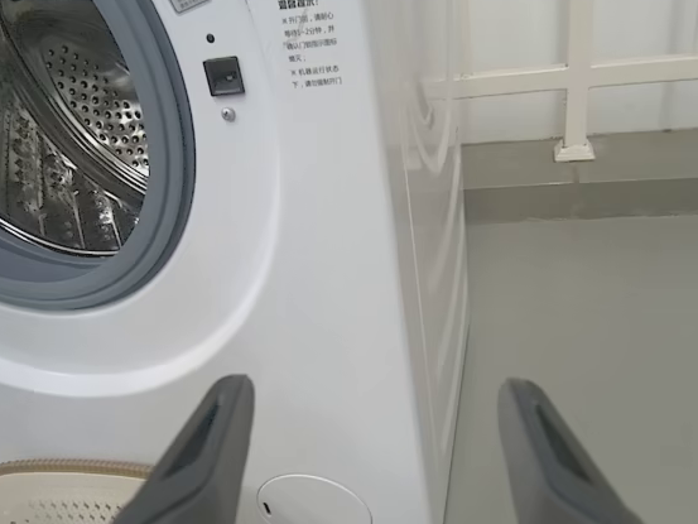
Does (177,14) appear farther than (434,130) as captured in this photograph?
No

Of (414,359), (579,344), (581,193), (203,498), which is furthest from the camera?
(581,193)

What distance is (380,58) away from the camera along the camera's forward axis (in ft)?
1.17

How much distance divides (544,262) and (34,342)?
74.3 centimetres

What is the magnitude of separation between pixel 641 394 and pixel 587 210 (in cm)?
46.8

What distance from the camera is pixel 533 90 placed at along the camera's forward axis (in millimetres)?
1135

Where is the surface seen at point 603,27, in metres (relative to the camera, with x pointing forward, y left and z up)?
(1.123, -0.449, 0.414)

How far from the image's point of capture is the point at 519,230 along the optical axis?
1111 mm

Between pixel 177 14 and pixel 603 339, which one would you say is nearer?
pixel 177 14

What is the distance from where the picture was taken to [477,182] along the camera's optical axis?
1136mm

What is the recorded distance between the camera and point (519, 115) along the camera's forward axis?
1.21 m

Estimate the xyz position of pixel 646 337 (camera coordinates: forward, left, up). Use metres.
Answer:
(0.805, -0.382, -0.096)

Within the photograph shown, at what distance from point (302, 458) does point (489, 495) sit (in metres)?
0.22

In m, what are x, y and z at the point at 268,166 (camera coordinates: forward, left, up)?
(0.404, 0.051, 0.061)

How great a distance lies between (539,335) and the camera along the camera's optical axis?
84.3 cm

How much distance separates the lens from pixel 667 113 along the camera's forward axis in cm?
121.3

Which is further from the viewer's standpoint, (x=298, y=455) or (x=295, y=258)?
(x=298, y=455)

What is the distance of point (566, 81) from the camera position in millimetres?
1117

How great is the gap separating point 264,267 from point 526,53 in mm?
898

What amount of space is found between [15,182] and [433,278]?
39.7 centimetres

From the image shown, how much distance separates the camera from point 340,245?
405mm

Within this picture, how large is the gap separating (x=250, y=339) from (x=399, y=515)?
0.673 feet

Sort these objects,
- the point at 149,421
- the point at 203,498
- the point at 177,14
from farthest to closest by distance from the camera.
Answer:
the point at 149,421 → the point at 177,14 → the point at 203,498
